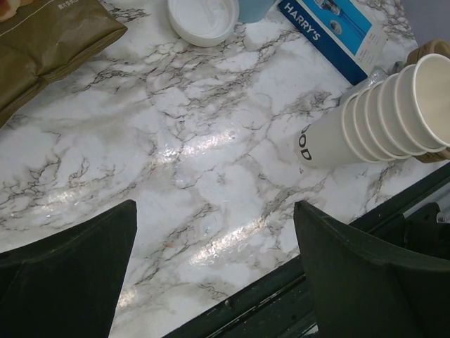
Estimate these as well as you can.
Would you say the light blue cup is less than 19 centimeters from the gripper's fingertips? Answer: Nope.
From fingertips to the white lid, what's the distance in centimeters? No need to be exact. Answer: Around 30 centimeters.
